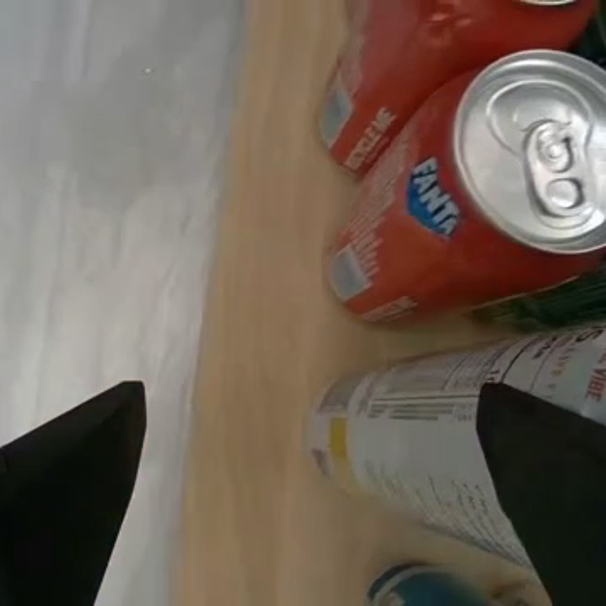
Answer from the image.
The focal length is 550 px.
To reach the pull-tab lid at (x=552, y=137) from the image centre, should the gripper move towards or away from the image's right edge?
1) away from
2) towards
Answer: 2
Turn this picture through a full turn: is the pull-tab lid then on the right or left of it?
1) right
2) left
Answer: 1
